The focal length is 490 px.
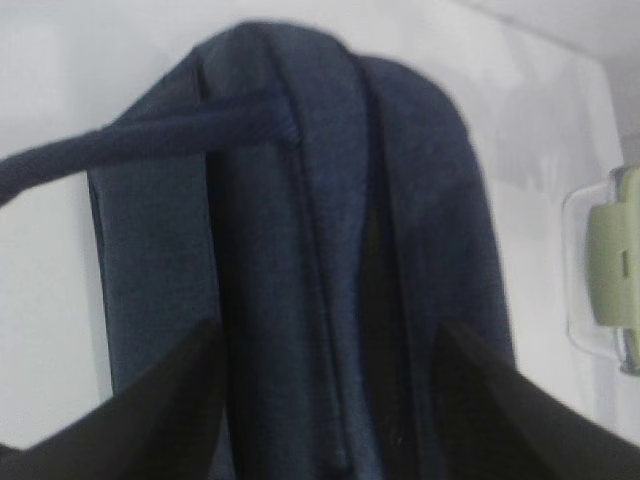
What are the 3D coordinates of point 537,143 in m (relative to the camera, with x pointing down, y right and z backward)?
(-0.108, 0.293, -0.667)

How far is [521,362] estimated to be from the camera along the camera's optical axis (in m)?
0.572

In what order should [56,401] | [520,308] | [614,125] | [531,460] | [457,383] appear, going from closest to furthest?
[531,460] < [457,383] < [56,401] < [520,308] < [614,125]

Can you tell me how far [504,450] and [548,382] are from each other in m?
0.601

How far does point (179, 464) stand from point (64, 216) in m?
0.257

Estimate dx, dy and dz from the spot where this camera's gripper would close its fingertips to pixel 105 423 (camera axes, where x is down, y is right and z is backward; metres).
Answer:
(-0.005, -0.035, 0.045)

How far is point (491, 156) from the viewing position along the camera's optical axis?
59.7 centimetres

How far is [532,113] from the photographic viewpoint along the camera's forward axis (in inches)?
26.44

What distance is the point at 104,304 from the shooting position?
305 mm

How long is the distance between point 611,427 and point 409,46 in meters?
0.577

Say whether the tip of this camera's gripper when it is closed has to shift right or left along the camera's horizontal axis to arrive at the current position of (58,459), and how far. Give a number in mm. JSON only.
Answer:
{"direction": "left", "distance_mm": 37}

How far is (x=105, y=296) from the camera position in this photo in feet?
0.999

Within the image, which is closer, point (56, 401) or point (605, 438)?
point (605, 438)

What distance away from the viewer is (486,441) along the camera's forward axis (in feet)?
0.274

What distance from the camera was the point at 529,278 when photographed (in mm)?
607

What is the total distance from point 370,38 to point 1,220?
1.205 ft

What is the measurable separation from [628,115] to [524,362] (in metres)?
0.533

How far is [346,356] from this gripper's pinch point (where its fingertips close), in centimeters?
5.0

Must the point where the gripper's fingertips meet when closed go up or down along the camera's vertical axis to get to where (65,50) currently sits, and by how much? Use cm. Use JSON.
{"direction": "up", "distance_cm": 14.6}

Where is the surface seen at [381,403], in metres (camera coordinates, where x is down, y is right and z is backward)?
(0.067, 0.023, -0.184)

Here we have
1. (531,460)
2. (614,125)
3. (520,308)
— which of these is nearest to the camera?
(531,460)

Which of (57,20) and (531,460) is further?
(57,20)

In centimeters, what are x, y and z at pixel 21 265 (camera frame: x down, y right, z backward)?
(2.4, -17.1, -28.4)

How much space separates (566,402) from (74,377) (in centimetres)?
57.1

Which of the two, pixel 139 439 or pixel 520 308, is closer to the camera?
pixel 139 439

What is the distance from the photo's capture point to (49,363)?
285 millimetres

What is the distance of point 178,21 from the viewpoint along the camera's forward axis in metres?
0.369
